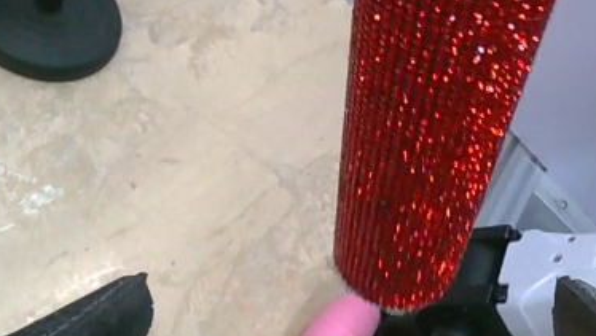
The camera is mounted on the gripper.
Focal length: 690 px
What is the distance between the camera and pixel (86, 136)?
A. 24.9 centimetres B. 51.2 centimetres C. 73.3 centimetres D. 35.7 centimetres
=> B
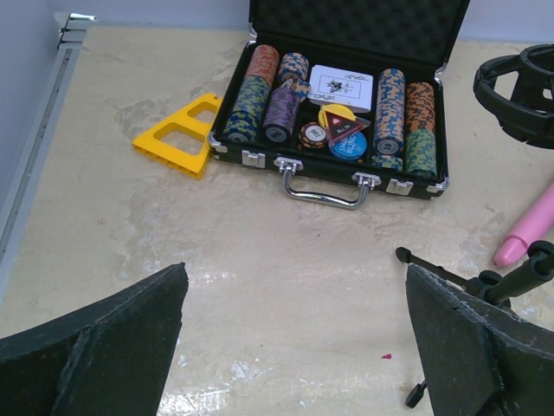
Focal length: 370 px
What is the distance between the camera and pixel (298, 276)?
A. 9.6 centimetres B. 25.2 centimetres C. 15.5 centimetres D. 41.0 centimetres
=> D
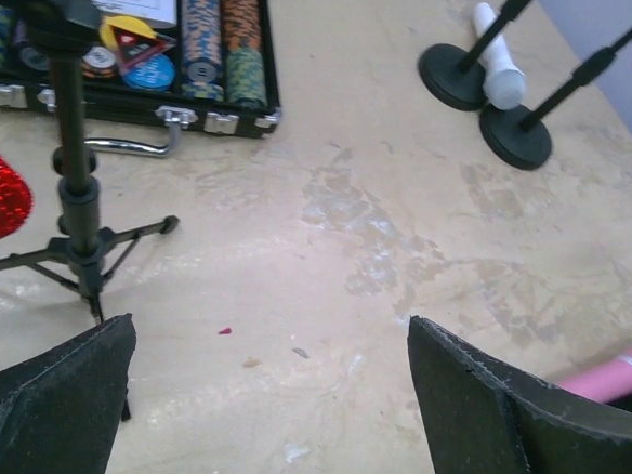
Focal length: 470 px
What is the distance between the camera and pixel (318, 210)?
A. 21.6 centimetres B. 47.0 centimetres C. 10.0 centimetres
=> B
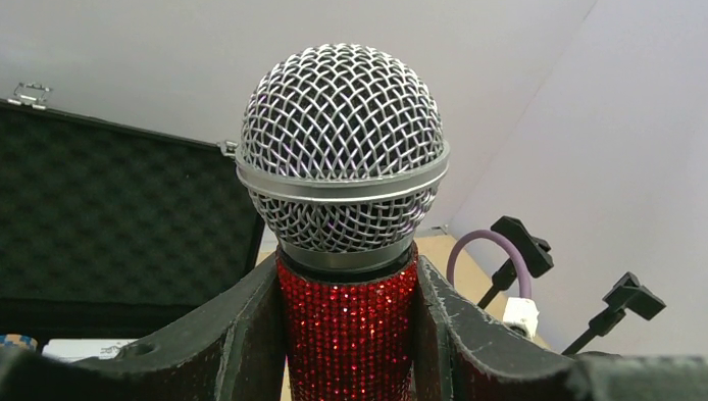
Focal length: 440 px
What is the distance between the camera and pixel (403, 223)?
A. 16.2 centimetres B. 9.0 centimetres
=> B
